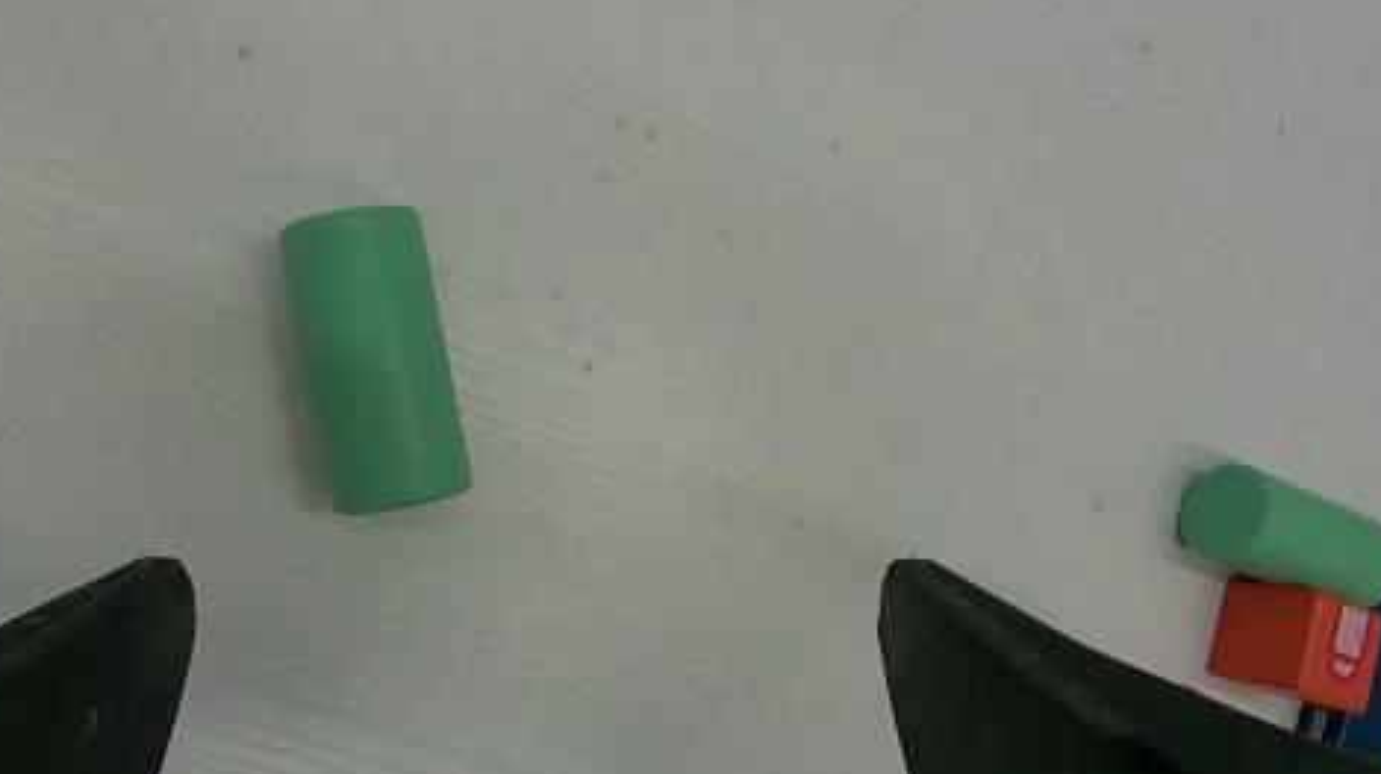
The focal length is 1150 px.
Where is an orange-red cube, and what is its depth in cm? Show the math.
Location: (1297, 640)
Edge pixels: (1287, 688), (1312, 588)
Span in the image = sqrt((1312 - 1287)^2 + (688 - 588)^2) = 103 px
Physical span: about 3.0 cm
Distance from the camera = focal length * physical span / span in the image = 1150 * 3.0 / 103 = 33.5 cm
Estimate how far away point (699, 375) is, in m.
0.28
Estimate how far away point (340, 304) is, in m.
0.23
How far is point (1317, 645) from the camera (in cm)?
32.5
